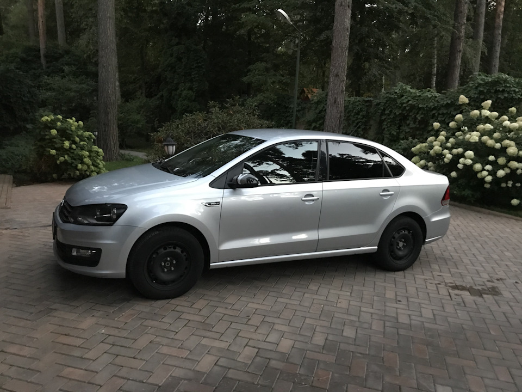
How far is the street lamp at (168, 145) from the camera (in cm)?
780.5
